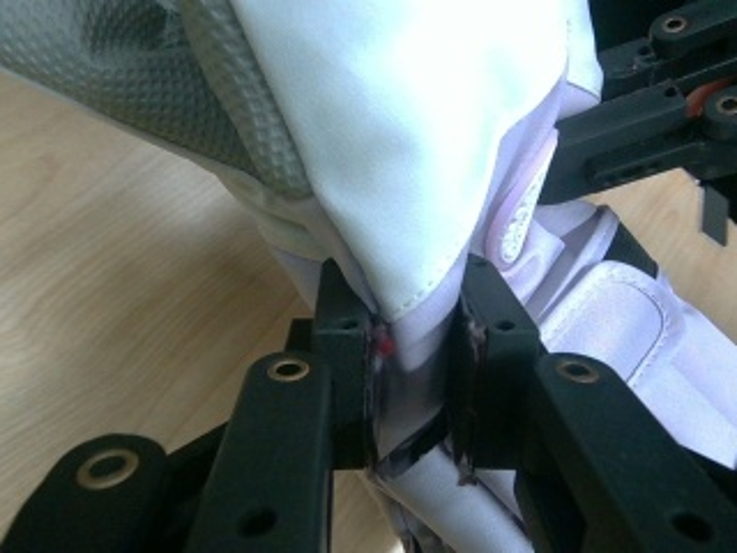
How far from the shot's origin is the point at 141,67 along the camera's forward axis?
72 mm

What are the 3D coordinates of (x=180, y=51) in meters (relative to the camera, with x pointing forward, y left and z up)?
(0.073, 0.028, 0.033)

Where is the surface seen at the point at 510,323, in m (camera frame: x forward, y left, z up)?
(0.075, -0.021, -0.007)

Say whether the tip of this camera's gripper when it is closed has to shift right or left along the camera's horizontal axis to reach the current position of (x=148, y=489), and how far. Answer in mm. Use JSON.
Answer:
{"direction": "left", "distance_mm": 31}

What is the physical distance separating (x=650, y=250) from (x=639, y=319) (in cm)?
23.6

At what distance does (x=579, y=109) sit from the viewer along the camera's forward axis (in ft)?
0.401

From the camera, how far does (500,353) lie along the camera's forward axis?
0.073 metres

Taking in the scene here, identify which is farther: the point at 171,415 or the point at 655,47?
the point at 171,415

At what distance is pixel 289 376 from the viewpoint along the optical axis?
2.77 inches

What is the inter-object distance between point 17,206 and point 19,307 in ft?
0.126

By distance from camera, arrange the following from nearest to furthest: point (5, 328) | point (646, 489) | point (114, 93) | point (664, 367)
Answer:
point (646, 489) → point (114, 93) → point (664, 367) → point (5, 328)

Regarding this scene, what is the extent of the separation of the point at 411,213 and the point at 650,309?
64 millimetres

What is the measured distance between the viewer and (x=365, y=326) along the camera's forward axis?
7.6cm

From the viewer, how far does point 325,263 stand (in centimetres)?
9.2

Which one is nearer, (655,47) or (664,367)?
(664,367)

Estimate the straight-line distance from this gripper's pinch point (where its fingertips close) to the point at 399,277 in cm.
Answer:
3.9

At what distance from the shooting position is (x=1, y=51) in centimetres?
6.7

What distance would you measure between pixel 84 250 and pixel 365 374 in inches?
5.77

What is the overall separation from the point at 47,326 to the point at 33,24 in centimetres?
12.6

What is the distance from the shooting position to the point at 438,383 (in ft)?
0.298

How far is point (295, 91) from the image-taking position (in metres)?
0.065

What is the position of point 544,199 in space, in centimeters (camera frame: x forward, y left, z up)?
(13.1, -4.6, 2.0)

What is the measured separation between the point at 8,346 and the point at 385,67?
15.9 centimetres

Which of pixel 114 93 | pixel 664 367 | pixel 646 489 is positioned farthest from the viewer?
pixel 664 367

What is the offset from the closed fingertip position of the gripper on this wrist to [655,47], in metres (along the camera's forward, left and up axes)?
(0.017, -0.067, 0.067)

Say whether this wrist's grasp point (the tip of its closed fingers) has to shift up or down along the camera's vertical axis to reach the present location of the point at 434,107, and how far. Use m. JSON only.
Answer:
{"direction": "up", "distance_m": 0.031}

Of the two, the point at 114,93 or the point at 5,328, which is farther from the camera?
the point at 5,328
